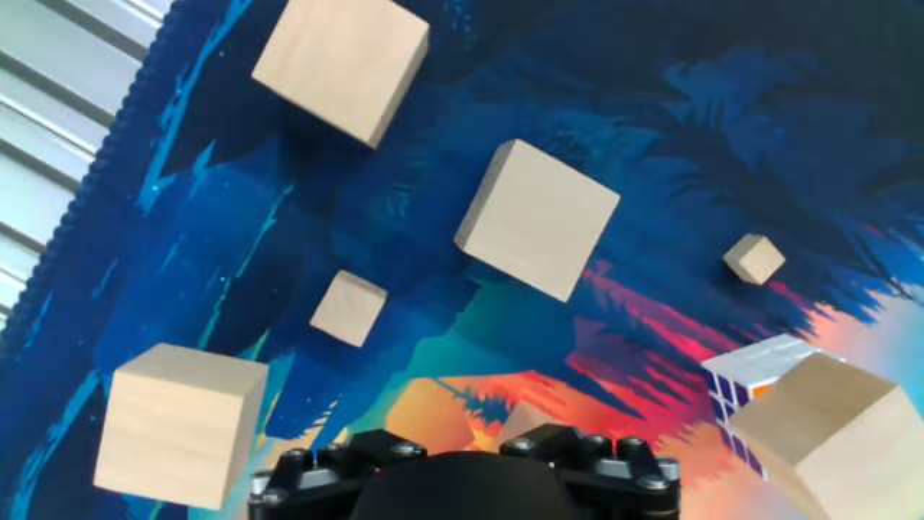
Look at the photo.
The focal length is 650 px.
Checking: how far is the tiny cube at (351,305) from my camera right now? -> Looks like 13.5 in.
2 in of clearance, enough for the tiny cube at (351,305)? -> Yes
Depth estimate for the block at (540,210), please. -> Close to 12.4 in.
